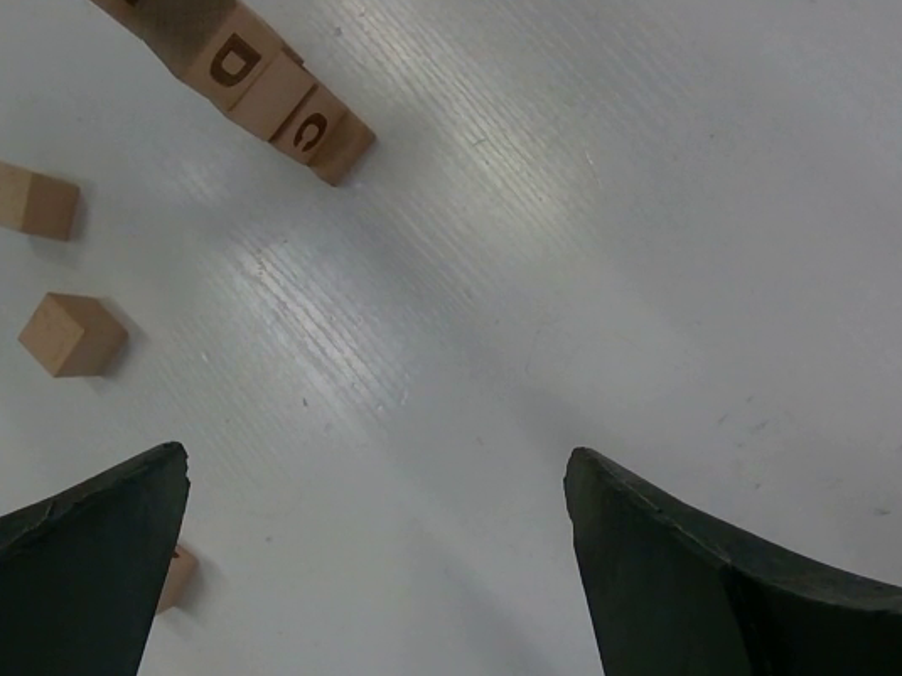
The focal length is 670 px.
Does 70 millimetres of forward motion overshoot the wood block at (71, 332), in terms of where the gripper's fingertips end up? Answer yes or no.

No

Should the robot shift its gripper right or left to make more space between the gripper and the small light-brown wooden cube at (353, 139)?

Right

Spatially speaking, is the gripper on the right-hand side of the wood block at (71, 332)? Answer yes or no.

Yes

